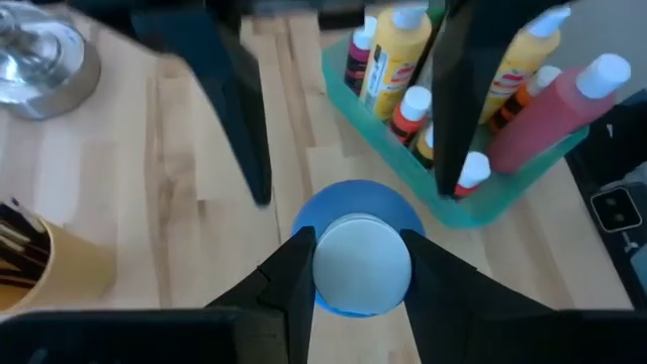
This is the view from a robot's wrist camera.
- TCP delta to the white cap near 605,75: Right 203 mm / up 50 mm / forward 167 mm
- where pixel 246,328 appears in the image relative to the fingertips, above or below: Below
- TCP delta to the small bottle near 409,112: Right 69 mm / up 13 mm / forward 224 mm
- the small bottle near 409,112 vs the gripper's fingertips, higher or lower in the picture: Higher
